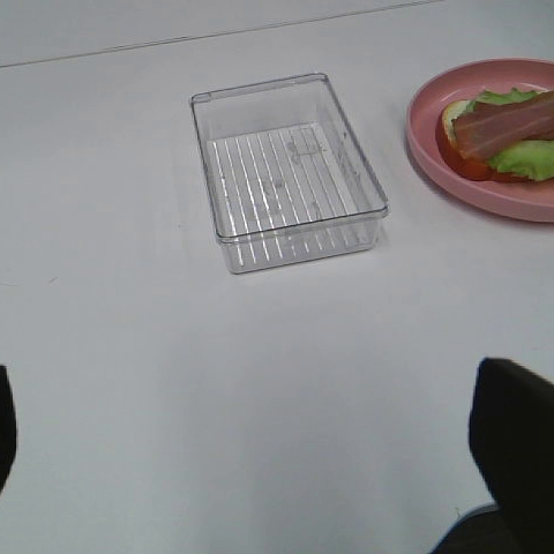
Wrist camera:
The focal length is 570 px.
Say whether the pink plate located at 553,201 is left of the gripper.
=> No
From the fingertips, how far forward (along the gripper axis) is the pink plate located at 553,201? A rough figure will do.
=> 14 inches
